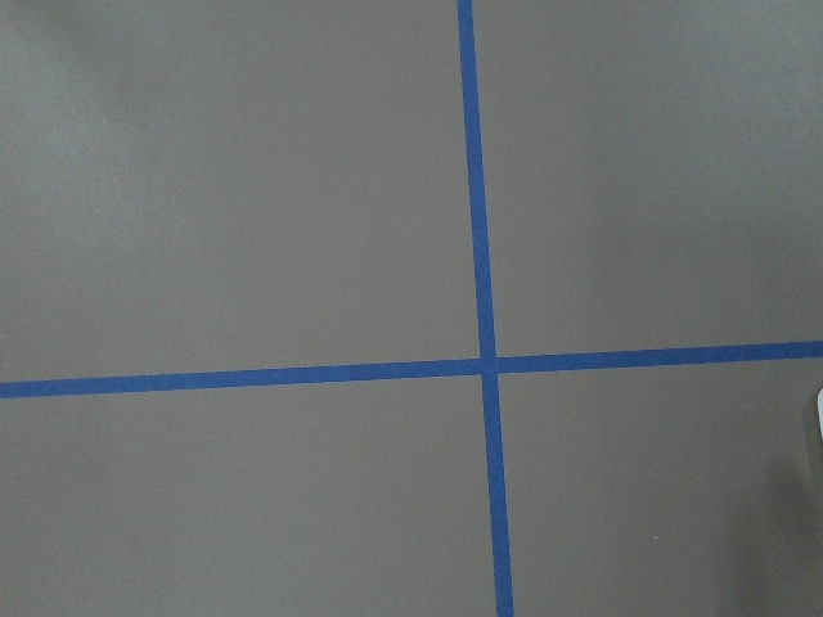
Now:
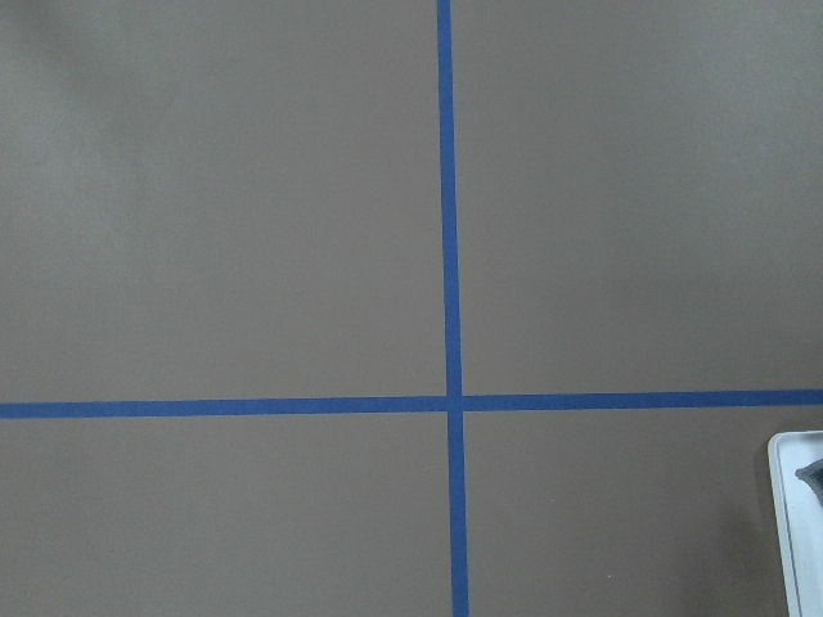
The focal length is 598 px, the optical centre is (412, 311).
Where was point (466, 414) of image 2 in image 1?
[501, 376]
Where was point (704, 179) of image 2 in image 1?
[742, 123]
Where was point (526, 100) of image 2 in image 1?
[552, 46]
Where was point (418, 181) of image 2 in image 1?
[442, 136]
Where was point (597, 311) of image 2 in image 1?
[635, 265]
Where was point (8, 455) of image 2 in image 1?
[28, 435]
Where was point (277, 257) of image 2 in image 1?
[297, 220]
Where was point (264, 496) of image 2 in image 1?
[295, 468]
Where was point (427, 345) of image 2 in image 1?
[458, 306]
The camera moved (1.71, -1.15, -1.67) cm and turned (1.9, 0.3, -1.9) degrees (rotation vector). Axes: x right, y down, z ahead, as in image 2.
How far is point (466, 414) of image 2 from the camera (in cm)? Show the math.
Same point in image 1: (501, 376)
Lens distortion: small
Without the rotation = (501, 376) rotated by (-1.9, -0.3, 1.9) degrees = (496, 399)
Disparity in x = 496 - 466 = 30 px
Pixels from centre = 496 - 412 = 84 px
Depth = (focal length · move right - pixels from centre · move ahead) / disparity = (598 · 1.71 - 84 · (-1.67)) / 30 = (1022.58 - (-140.28)) / 30 = 1162.86 / 30 = 38.8 cm
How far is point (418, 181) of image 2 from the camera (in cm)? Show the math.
Same point in image 1: (442, 136)
Lens distortion: small
Without the rotation = (442, 136) rotated by (-1.9, -0.3, 1.9) degrees = (444, 158)
Disparity in x = 444 - 418 = 26 px
Pixels from centre = 444 - 412 = 32 px
Depth = (focal length · move right - pixels from centre · move ahead) / disparity = (598 · 1.71 - 32 · (-1.67)) / 26 = (1022.58 - (-53.44)) / 26 = 1076.02 / 26 = 41.4 cm
